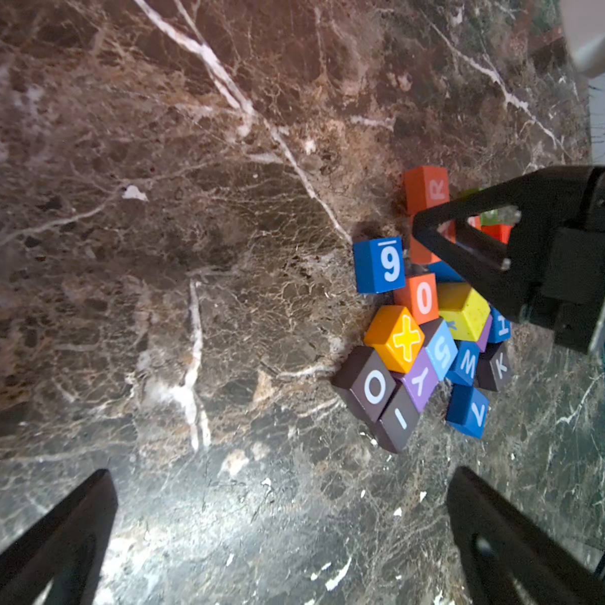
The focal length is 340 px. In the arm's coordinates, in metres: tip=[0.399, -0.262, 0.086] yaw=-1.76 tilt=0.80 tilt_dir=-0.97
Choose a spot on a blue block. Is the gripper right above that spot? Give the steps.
Blue block: pixel (468, 410)
Where the gripper would land: (189, 425)
Offset right in the image ≈ 0.213 m
Offset up in the image ≈ -0.022 m, ignoring height (the point only appears above the landing spot because of the viewpoint)
Image right, in the arm's axes = (cos(yaw), sin(yaw)) = (cos(-1.76), sin(-1.76)) = (-0.188, -0.982)
Image up, in the arm's axes = (-sin(yaw), cos(yaw)) = (0.982, -0.188)
Move = offset right × image right + offset up × image up = 0.213 × (-0.188, -0.982) + (-0.022) × (0.982, -0.188) = (-0.062, -0.205) m
New position = tip + move = (0.399, -0.262) + (-0.062, -0.205) = (0.337, -0.467) m
Distance to move = √((-0.062)² + (-0.205)²) = 0.214 m
Lined up (within 0.02 m)? 0.214 ≥ 0.02, so no
